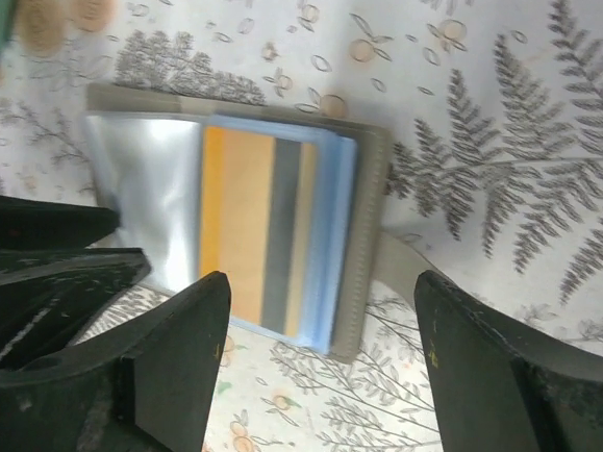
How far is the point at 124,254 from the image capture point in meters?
0.207

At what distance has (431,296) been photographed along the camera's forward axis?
12.7cm

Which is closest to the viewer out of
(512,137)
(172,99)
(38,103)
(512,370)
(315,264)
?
(512,370)

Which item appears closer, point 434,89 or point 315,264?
point 434,89

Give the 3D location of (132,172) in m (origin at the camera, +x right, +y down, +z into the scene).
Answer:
(-0.084, -0.027, 0.229)

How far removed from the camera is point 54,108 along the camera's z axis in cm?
25.6

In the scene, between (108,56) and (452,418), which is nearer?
(452,418)

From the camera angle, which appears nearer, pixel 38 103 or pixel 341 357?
pixel 341 357

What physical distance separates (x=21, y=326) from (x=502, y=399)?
0.594ft

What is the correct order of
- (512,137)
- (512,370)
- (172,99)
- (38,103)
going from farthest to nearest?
(38,103) > (172,99) > (512,137) > (512,370)

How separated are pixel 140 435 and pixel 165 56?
0.591ft

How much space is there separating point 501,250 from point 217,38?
5.82 inches

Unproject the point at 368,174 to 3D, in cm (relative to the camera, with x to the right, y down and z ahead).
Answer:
(2.7, -2.0, 17.9)

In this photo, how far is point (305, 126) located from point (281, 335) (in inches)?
3.63

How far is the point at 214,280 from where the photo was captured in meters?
0.133

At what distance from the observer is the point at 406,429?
0.649 ft

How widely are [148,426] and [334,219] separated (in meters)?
0.110

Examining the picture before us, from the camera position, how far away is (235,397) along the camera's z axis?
241mm

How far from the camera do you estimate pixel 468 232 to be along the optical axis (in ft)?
0.549

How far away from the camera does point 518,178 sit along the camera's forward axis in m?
0.155

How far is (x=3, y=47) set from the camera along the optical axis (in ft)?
0.865

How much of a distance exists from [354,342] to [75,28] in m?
0.210

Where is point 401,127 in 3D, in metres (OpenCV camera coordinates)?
(0.038, -0.037, 0.170)
